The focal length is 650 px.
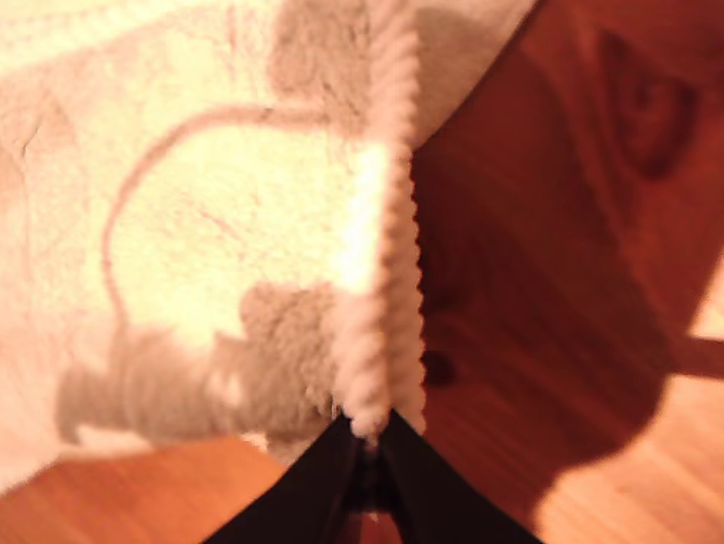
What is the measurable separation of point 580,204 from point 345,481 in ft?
0.357

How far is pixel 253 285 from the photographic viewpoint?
0.192 meters

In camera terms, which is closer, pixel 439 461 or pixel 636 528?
pixel 439 461

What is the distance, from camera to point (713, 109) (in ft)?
0.532

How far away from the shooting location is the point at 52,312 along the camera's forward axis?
0.717ft

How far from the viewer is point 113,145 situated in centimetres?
20.5

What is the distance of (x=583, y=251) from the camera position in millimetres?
175

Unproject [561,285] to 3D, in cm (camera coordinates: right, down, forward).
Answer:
(5.4, 0.4, 17.8)

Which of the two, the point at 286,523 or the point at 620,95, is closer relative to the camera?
the point at 286,523

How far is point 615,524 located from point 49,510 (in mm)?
196

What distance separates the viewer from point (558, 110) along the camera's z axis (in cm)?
17.2

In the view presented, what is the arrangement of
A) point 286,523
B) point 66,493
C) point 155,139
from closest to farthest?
point 286,523 < point 155,139 < point 66,493

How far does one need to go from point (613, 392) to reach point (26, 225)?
19.1cm

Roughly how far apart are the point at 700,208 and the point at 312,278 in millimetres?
103

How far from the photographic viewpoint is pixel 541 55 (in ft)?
0.564

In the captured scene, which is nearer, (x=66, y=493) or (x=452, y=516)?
(x=452, y=516)

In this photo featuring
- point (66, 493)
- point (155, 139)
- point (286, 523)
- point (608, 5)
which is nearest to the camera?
point (286, 523)

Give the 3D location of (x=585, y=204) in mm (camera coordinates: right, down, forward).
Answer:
(59, -18, 173)

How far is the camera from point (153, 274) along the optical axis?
20.6 cm

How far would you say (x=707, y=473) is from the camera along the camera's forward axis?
0.173 metres

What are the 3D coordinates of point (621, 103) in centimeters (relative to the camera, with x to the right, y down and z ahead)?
(6.6, -4.3, 16.8)

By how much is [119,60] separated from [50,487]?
15.4 centimetres

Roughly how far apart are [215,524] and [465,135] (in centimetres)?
15.1
